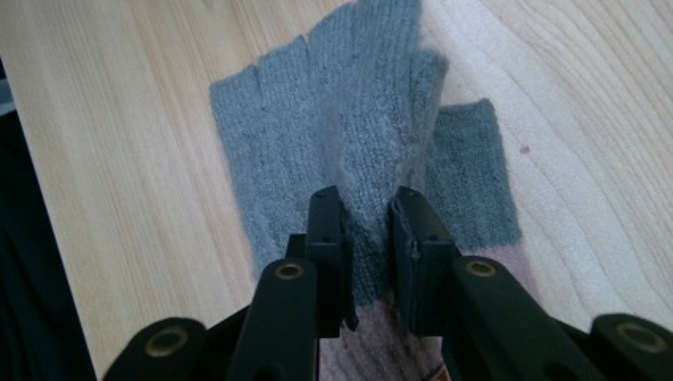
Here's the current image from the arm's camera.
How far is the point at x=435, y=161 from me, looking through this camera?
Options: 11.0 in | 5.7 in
5.7 in
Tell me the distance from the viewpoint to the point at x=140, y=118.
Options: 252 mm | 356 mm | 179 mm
179 mm
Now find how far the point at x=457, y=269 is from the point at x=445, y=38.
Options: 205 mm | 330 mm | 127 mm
127 mm
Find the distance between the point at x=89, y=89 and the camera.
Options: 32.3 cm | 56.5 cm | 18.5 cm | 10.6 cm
18.5 cm
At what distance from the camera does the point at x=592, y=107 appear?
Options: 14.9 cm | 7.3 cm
14.9 cm
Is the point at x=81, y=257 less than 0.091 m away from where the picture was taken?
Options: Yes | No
No
